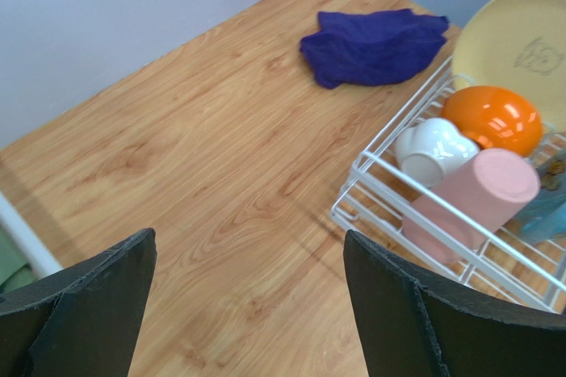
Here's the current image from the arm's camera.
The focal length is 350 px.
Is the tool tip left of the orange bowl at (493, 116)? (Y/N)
Y.
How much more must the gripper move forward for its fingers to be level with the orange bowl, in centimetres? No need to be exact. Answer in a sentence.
It's 24 cm.
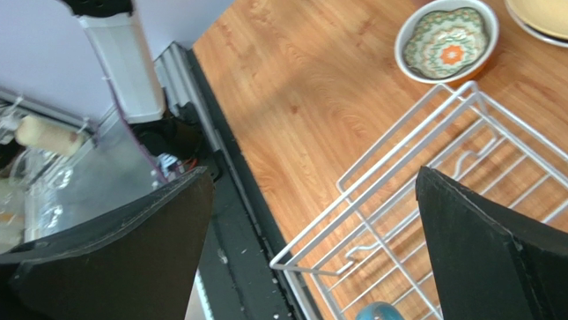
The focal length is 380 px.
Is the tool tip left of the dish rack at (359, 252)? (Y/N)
Y.
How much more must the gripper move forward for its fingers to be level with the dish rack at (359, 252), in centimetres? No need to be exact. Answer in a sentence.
It's 10 cm.
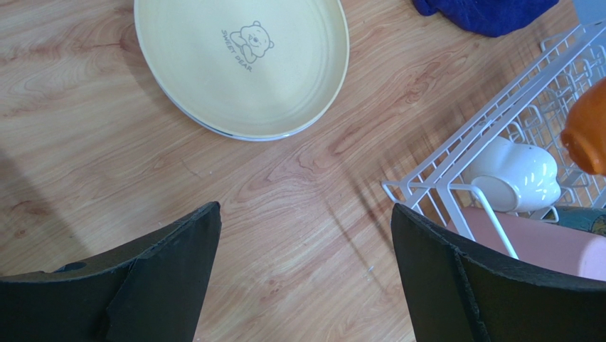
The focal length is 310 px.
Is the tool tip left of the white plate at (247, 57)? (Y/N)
N.
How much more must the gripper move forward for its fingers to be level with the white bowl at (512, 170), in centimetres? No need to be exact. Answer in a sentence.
It's 12 cm.
